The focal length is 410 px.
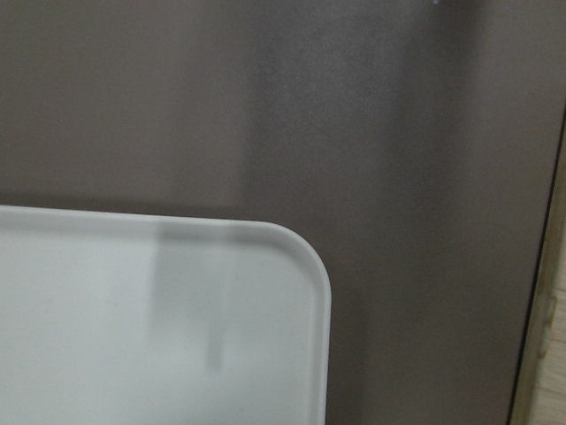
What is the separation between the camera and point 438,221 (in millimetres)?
203

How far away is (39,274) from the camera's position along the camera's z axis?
0.660 feet

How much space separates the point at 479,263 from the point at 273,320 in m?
0.105

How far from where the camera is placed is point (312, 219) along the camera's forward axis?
20.4 cm

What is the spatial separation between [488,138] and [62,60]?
0.224 meters

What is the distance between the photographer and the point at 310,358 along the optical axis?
0.641 feet

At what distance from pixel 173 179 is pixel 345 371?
12.7 cm

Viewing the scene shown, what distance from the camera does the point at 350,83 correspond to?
0.692 feet

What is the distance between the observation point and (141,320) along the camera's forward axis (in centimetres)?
19.8

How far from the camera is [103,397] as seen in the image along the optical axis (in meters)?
0.193

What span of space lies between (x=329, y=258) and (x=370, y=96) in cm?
8.6

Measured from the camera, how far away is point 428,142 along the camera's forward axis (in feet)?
0.680

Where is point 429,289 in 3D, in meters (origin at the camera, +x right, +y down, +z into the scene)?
(0.071, 0.038, 0.200)

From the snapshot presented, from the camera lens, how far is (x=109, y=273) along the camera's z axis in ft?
0.660

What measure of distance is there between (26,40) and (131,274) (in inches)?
5.37

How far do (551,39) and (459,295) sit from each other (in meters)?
0.142

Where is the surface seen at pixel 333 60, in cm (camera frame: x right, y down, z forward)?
(2.6, -7.8, 21.2)

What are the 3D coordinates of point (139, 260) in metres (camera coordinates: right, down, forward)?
(-0.071, 0.024, 0.202)
